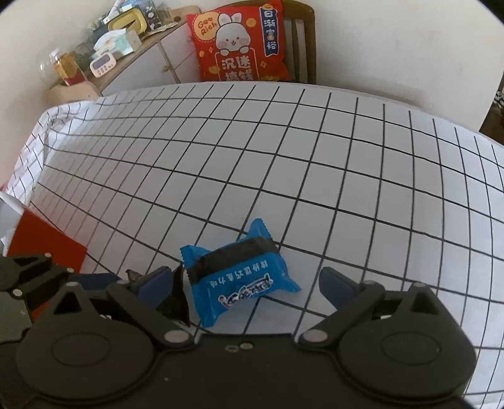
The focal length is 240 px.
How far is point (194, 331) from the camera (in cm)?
17.7
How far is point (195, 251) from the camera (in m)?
0.178
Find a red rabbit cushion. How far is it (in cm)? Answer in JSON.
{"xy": [239, 44], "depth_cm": 65.4}
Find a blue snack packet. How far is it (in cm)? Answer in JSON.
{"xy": [241, 274], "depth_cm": 15.6}
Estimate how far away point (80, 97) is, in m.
0.467
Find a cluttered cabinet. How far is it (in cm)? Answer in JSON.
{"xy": [126, 47], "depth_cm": 50.8}
